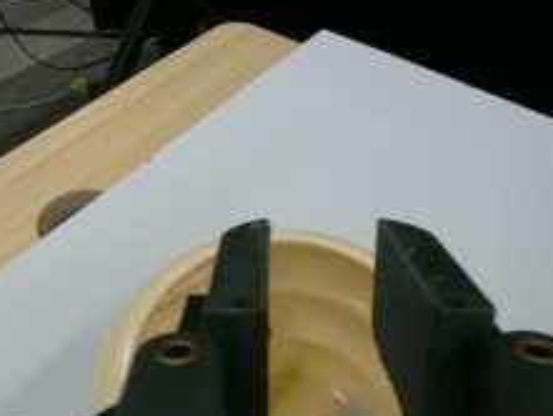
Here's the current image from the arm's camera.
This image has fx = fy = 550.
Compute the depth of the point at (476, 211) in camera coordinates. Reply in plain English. The camera's distance to the point at (476, 211) comes out to 31.0 cm.
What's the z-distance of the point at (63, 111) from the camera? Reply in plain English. Judging by eye, the point at (63, 111) is 144.0 cm from the camera.
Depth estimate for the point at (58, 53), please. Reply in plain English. The distance from the camera to the point at (58, 53) is 162.6 cm.
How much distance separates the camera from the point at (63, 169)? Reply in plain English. The camera's distance to the point at (63, 169) comes out to 36.0 cm.
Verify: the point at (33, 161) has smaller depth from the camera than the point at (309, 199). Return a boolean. false
